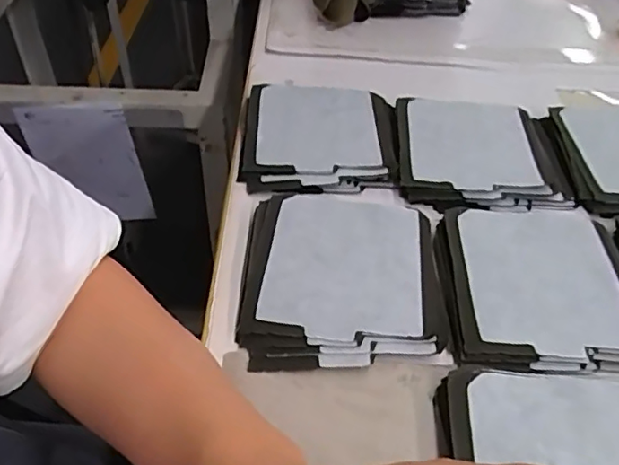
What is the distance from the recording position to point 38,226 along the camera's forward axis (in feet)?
1.032

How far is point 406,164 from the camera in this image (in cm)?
49.3

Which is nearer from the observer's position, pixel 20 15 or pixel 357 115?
pixel 357 115

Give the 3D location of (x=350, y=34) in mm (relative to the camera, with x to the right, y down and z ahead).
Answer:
(47, -229, 665)

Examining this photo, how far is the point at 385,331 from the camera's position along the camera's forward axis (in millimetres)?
367

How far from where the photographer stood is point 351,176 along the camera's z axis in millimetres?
480

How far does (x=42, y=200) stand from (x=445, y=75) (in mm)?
452

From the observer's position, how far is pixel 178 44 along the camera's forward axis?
58.66 inches

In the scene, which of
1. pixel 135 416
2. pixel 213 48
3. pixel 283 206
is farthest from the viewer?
pixel 213 48

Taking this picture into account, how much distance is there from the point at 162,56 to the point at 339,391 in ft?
4.541

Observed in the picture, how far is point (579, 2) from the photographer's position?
83.0 cm

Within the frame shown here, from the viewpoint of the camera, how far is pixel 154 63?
1572 mm

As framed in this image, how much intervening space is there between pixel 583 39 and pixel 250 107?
17.20 inches

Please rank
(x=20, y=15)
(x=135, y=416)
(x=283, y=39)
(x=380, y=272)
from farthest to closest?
(x=20, y=15), (x=283, y=39), (x=380, y=272), (x=135, y=416)

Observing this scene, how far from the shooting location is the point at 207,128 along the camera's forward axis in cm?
77.8

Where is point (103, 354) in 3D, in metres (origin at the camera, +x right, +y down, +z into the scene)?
(-0.112, 0.066, 0.313)

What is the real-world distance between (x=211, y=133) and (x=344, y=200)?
14.41 inches

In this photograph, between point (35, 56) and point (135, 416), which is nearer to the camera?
point (135, 416)

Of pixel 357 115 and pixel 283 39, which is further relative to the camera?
pixel 283 39

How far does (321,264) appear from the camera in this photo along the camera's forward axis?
0.406 m

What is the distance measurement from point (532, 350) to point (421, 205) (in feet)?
0.500

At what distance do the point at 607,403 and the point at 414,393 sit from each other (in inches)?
4.36

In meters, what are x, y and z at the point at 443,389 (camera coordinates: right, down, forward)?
(0.082, 0.095, 0.350)
